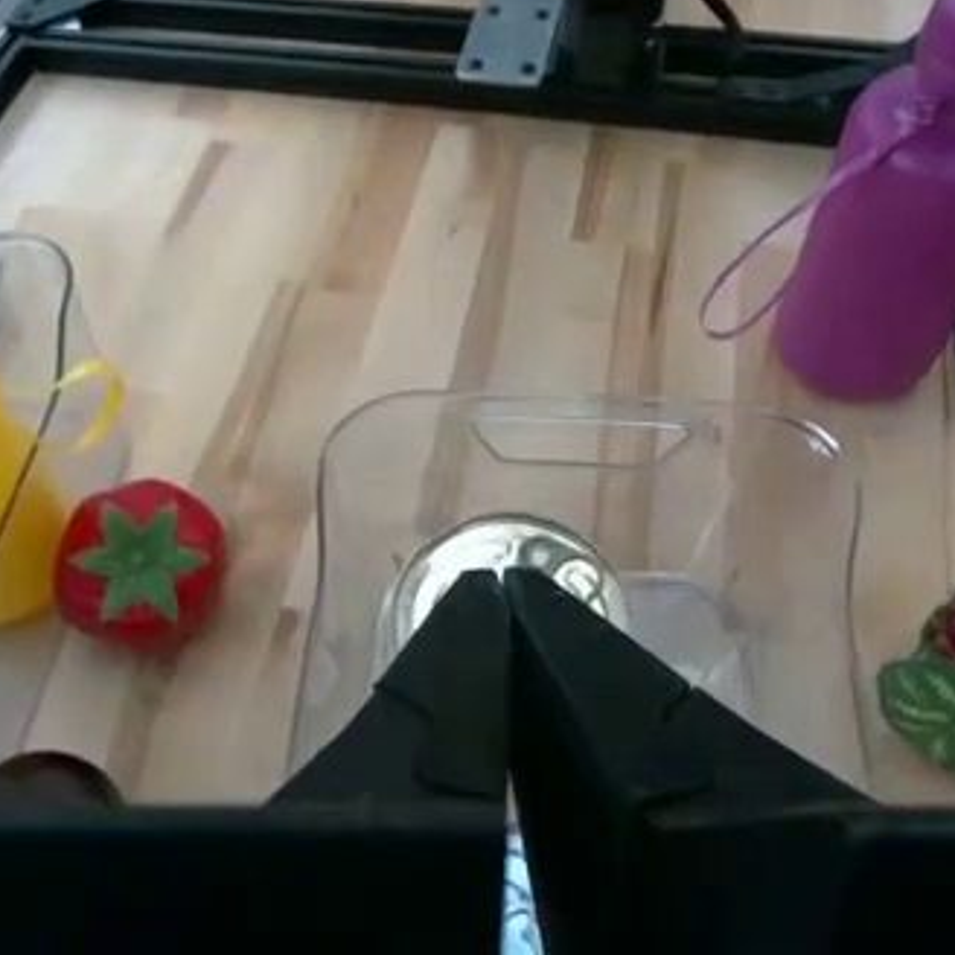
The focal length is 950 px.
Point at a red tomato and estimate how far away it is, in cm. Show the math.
Location: (141, 537)
Endpoints: (62, 536), (220, 589)
Apparent size = sqrt((220 - 62)^2 + (589 - 536)^2) = 167 px
True size: about 6.0 cm
Distance from the camera = focal length * true size / apparent size = 950 * 6.0 / 167 = 34.1 cm
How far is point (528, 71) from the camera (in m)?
0.548
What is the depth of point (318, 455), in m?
0.432
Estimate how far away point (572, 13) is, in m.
0.510
